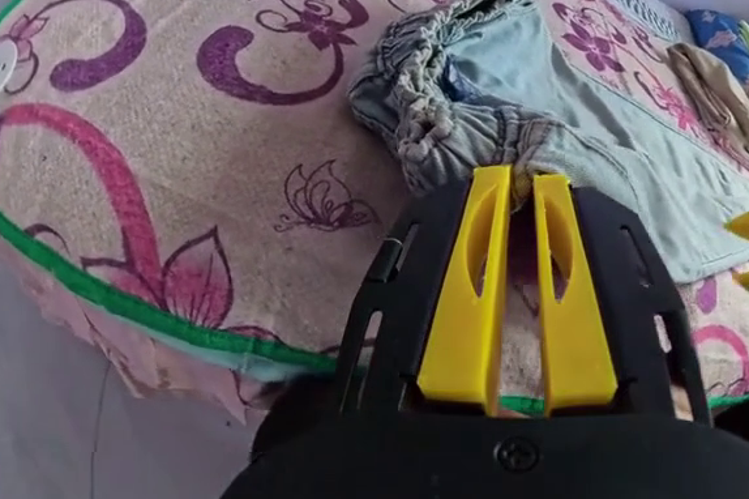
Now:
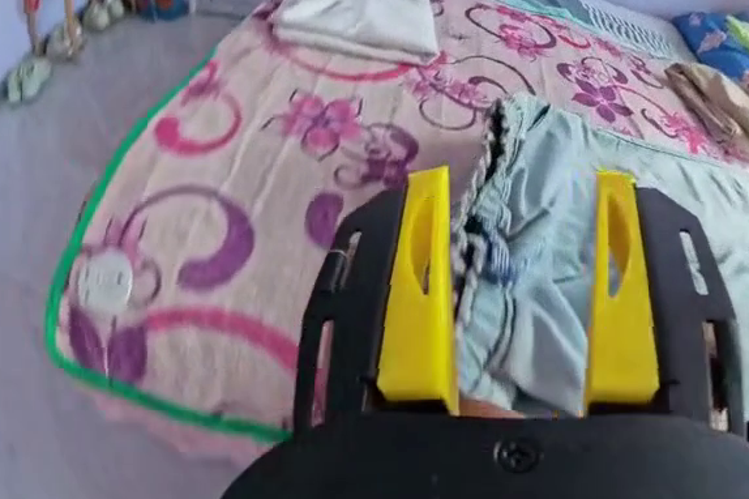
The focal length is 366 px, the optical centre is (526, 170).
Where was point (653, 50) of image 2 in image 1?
[659, 31]
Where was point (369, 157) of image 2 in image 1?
[306, 11]
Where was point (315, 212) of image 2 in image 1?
[215, 40]
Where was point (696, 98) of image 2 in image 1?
[694, 81]
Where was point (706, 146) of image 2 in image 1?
[696, 129]
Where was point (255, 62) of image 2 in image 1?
out of view
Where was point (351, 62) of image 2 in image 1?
out of view
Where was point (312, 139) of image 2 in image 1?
out of view
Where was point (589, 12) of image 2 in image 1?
out of view
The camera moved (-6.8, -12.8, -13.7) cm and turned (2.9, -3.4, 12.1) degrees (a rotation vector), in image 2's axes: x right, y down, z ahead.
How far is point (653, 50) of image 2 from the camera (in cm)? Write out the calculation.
In image 1: (659, 31)
Lens distortion: too large to triangulate
Depth ~ 205.2 cm
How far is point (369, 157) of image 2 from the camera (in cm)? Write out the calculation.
In image 1: (306, 11)
Lens distortion: too large to triangulate
Depth ~ 65.8 cm
